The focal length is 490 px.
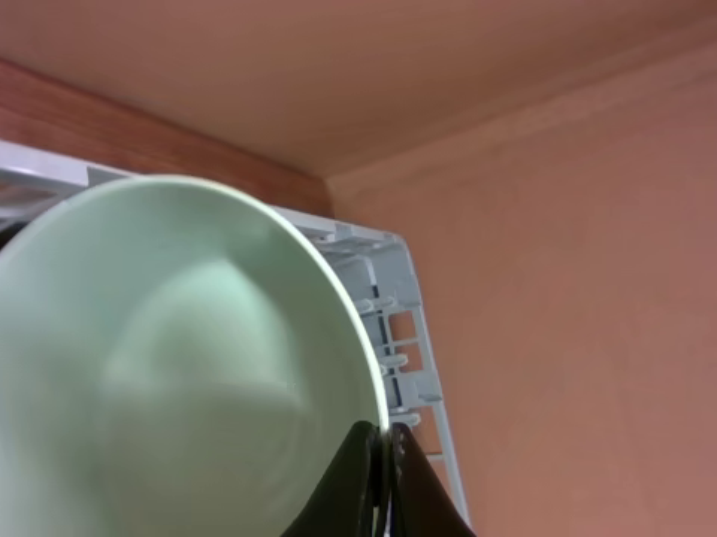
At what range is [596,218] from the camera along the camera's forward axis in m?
0.46

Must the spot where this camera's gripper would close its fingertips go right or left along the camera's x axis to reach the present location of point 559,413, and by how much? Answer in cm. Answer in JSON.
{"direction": "right", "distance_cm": 18.6}

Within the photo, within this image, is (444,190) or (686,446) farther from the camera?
(444,190)

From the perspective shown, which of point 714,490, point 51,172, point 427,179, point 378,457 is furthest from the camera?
point 427,179

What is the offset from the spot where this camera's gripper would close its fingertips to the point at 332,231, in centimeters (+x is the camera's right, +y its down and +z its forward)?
(-2.2, -6.1, 25.8)

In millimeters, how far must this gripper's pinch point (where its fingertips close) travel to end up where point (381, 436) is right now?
7

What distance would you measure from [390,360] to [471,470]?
13.5 centimetres

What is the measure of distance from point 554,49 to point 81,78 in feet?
1.16

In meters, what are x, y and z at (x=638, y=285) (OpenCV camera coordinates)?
(0.260, 0.016, 0.437)

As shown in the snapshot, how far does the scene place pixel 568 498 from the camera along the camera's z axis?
436 mm

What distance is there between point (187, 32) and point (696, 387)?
481 mm

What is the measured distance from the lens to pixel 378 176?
0.54 metres

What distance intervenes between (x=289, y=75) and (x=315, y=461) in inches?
11.28

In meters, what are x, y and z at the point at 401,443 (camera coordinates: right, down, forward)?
(0.007, 0.029, 0.079)

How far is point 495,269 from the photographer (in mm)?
487

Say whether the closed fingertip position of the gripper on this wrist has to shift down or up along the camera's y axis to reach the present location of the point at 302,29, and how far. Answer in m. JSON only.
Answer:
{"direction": "up", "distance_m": 0.184}

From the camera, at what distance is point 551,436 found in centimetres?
44.7

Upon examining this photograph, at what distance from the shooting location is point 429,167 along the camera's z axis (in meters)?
0.52

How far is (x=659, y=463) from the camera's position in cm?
41.5

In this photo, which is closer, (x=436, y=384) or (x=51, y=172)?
(x=51, y=172)

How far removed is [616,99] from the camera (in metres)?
0.46

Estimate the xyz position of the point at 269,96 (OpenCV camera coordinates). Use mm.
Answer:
(-67, -131, 370)

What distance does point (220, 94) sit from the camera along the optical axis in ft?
1.16

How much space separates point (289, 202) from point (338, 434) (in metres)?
0.38

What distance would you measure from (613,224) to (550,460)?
9.07 inches

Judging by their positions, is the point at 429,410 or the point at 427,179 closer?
the point at 429,410

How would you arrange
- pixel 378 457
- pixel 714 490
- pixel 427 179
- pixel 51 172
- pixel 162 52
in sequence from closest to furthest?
1. pixel 378 457
2. pixel 51 172
3. pixel 162 52
4. pixel 714 490
5. pixel 427 179
